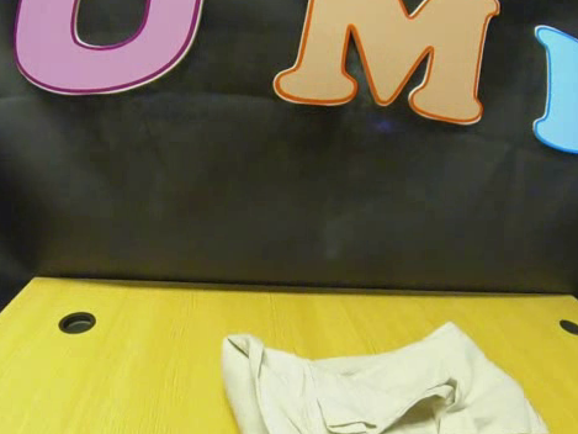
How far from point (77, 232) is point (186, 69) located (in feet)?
0.992

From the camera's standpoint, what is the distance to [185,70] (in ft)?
1.472

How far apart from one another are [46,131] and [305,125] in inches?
13.66

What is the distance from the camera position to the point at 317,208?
1.815 ft

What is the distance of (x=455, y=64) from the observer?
483 millimetres

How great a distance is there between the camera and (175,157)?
1.632 ft

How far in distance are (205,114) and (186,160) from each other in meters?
0.074

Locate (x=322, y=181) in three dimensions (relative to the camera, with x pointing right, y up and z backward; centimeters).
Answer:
(4.5, 5.6, -53.8)

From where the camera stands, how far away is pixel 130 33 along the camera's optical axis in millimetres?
415

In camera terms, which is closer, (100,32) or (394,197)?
(100,32)

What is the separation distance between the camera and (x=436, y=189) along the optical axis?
1.841ft

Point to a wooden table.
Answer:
(90, 425)

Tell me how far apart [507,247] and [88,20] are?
0.739 meters

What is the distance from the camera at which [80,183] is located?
49.5 cm

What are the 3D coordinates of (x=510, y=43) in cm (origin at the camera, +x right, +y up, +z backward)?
(32.1, 31.5, -47.1)

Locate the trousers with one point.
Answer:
[361,425]

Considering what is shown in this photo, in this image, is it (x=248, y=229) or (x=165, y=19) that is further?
(x=248, y=229)

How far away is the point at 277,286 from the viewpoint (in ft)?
1.966
